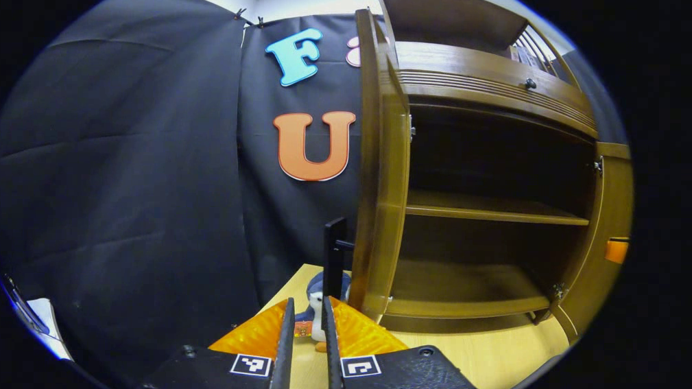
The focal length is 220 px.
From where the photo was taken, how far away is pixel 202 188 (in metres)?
0.570

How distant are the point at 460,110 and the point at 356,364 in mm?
412

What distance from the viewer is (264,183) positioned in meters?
0.773

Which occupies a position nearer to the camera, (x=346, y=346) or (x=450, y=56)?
(x=346, y=346)

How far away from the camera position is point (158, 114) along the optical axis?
391 mm

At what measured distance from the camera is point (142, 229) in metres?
0.383

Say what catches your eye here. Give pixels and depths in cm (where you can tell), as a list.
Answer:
- black post (332,256)
- small plush penguin (315,304): 35.5 cm
- light wood floor (483,359)

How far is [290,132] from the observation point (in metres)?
0.749

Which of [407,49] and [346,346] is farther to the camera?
[407,49]

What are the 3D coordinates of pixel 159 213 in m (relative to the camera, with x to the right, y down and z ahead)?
(-0.505, 0.055, 0.437)

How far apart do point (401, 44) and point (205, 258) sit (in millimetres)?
839

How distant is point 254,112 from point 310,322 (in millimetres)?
771

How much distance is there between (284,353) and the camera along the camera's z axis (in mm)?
70

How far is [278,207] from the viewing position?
80.4 cm

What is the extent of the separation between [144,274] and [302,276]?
54.1 centimetres

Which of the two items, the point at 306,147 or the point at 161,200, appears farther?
the point at 306,147

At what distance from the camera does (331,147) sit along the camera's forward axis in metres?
0.759

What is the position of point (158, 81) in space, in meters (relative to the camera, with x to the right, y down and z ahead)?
(-0.501, -0.375, 0.358)
